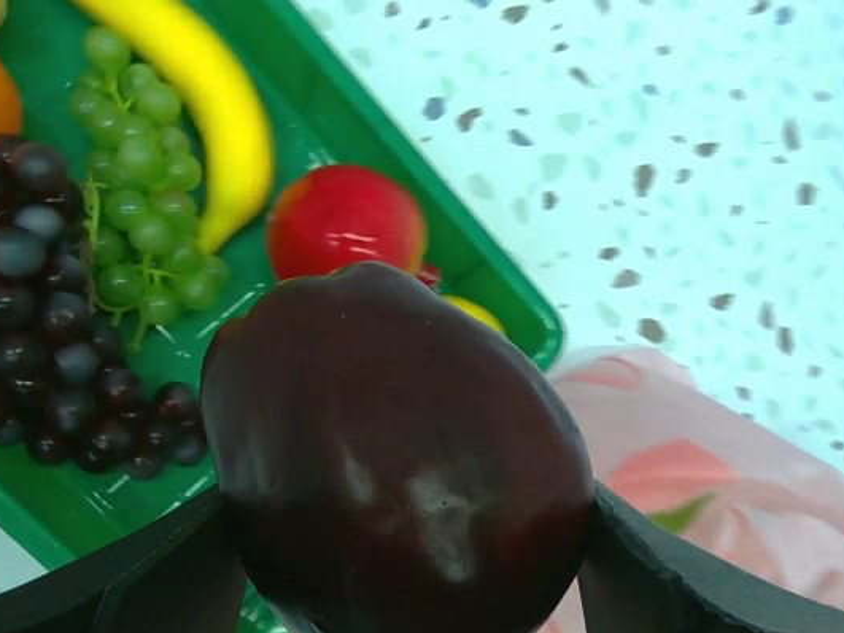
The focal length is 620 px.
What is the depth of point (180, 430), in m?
0.292
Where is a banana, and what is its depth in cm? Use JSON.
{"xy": [215, 110], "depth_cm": 29.9}
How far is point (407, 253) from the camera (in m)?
0.293
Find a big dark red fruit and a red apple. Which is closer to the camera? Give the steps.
Big dark red fruit: at (388, 462), depth ≈ 10.0 cm
Red apple: at (344, 220), depth ≈ 27.7 cm
Depths: 10.0 < 27.7
Answer: big dark red fruit
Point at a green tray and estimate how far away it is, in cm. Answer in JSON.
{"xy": [54, 509], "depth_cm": 26.7}
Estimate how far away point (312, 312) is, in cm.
11.3
